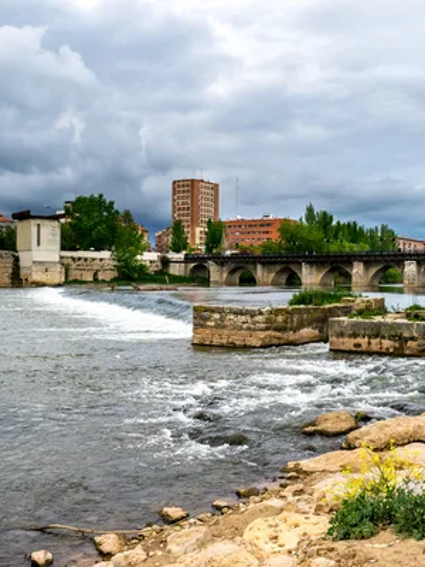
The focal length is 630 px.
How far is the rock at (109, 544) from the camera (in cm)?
597.7
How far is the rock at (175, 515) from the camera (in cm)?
664.8
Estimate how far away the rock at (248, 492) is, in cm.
727.3
